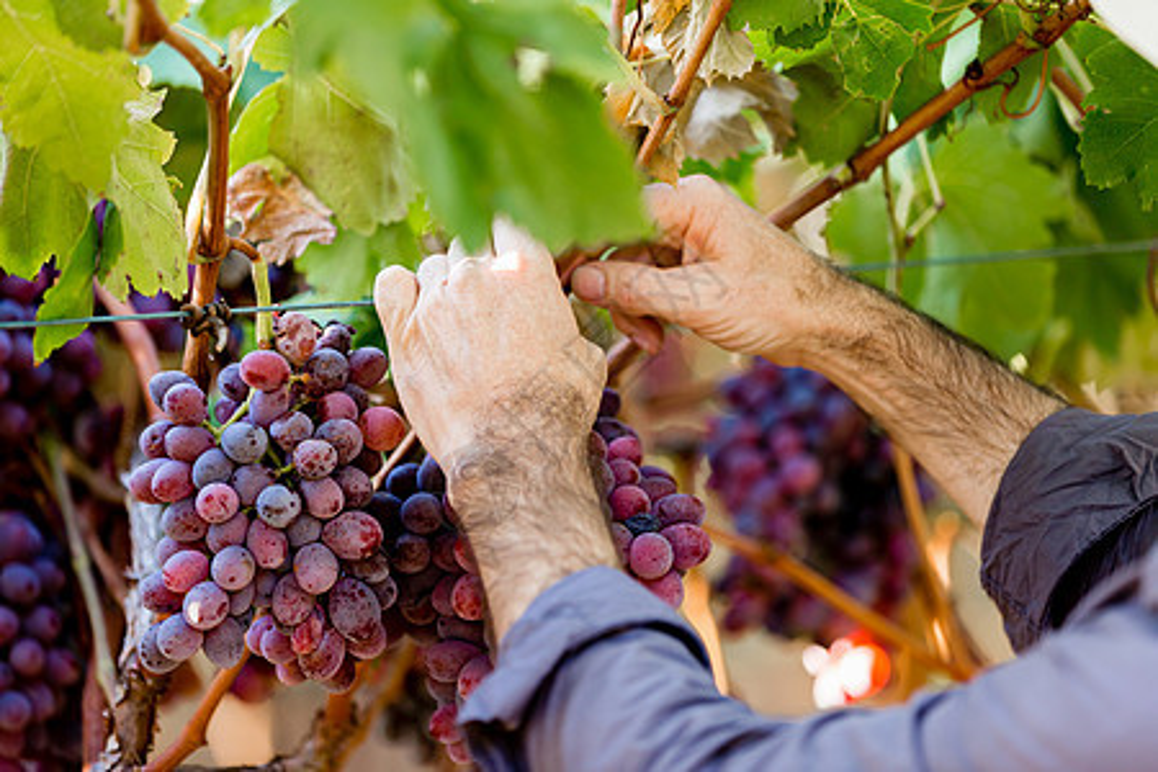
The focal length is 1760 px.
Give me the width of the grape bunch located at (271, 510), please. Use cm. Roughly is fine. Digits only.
12
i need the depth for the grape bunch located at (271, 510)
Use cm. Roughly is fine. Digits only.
84
